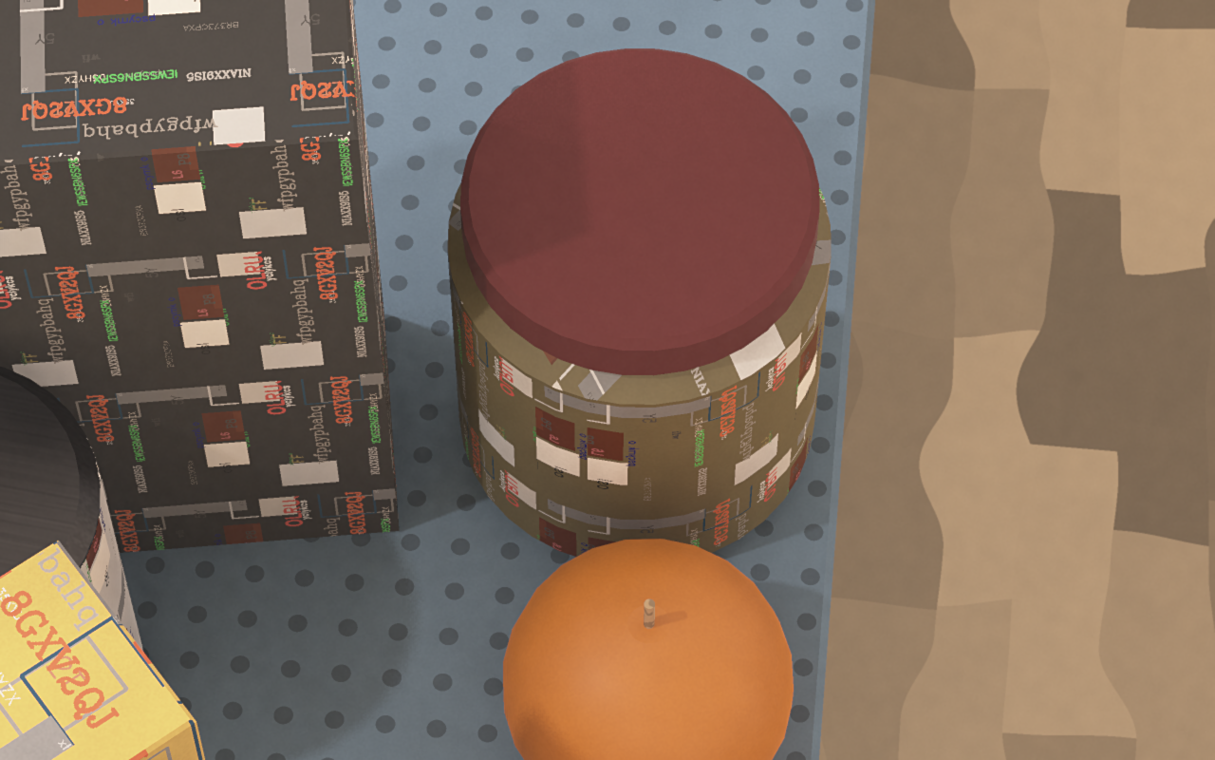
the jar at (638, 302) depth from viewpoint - 833 mm
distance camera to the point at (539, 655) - 847 mm
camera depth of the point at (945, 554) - 1816 mm
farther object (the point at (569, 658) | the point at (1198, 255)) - the point at (1198, 255)
